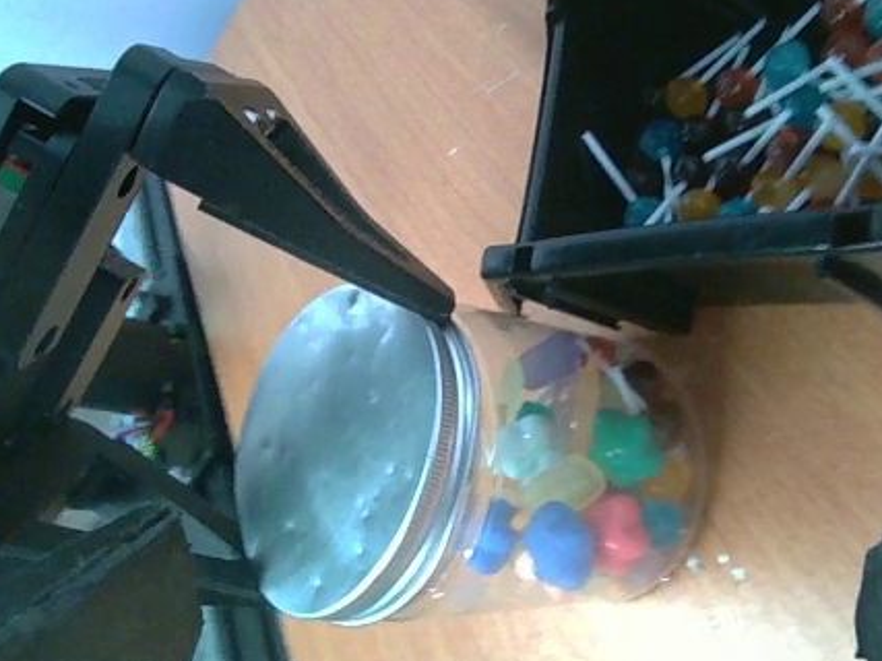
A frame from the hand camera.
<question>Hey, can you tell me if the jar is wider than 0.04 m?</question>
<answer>yes</answer>
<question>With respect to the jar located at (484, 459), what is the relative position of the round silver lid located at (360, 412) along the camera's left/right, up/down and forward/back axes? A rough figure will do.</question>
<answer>0.03 m left, 0.01 m up, 0.01 m forward</answer>
